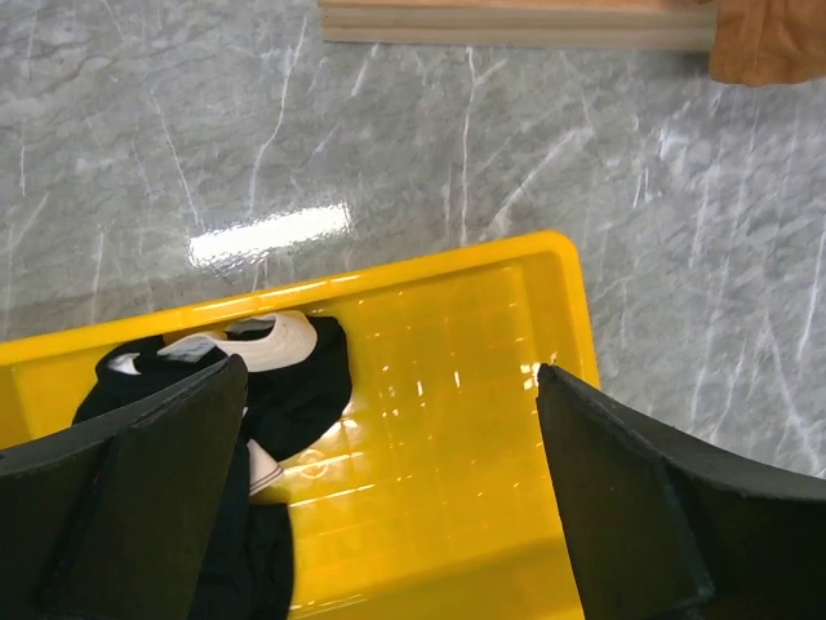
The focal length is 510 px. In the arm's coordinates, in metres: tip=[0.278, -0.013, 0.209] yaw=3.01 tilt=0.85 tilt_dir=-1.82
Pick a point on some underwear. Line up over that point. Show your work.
Underwear: at (303, 389)
Going straight down, the gripper lands at: (367, 327)
Gap right in the image: about -0.038 m
Gap up in the image: about -0.033 m
Image right, in the arm's axes = (cos(yaw), sin(yaw)) = (cos(3.01), sin(3.01)) = (-0.991, 0.131)
Image up, in the arm's axes = (-sin(yaw), cos(yaw)) = (-0.131, -0.991)
Move = gap right * image right + gap up * image up = -0.038 * (-0.991, 0.131) + (-0.033) * (-0.131, -0.991) = (0.042, 0.028) m
New position = tip + move = (0.278, -0.013) + (0.042, 0.028) = (0.320, 0.015) m
Distance to move = sqrt(0.042^2 + 0.028^2) = 0.050 m
Already lined up (within 0.02 m)? 0.050 >= 0.02, so no
